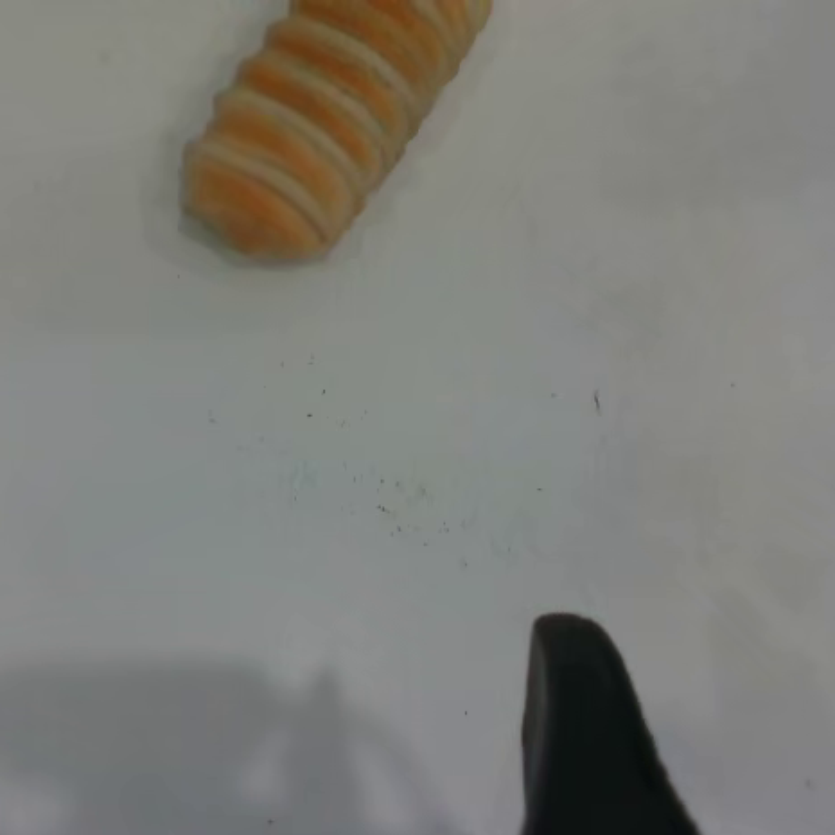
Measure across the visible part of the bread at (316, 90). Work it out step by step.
Real size ≈ 6.1 cm
Endpoints: (260, 50), (401, 152)
Apparent size = √((401 - 260)² + (152 - 50)²) = 174 px
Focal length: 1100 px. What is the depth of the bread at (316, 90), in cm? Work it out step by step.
Distance = focal length · real size / apparent size = 1100 · 6.1 / 174 = 38.6 cm
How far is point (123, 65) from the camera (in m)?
0.412
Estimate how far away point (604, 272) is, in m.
0.420
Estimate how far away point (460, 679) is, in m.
0.378
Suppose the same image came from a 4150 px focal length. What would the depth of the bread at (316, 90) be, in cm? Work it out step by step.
Distance = focal length · real size / apparent size = 4150 · 6.1 / 174 = 145.5 cm
